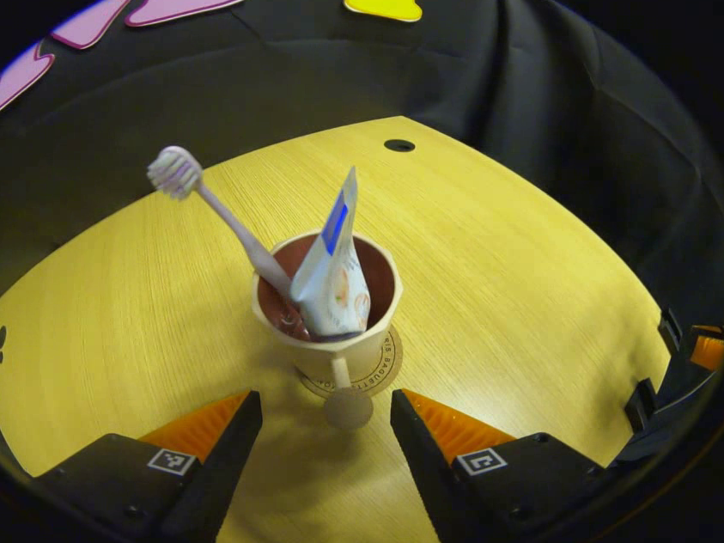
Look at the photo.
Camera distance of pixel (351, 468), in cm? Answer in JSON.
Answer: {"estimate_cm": 14.3}
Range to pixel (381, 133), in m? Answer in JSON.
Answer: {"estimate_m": 0.420}
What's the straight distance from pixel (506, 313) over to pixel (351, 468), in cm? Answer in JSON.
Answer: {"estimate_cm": 19.3}
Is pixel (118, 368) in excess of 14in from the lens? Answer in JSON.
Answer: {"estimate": false}
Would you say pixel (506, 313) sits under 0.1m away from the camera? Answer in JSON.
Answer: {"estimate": false}
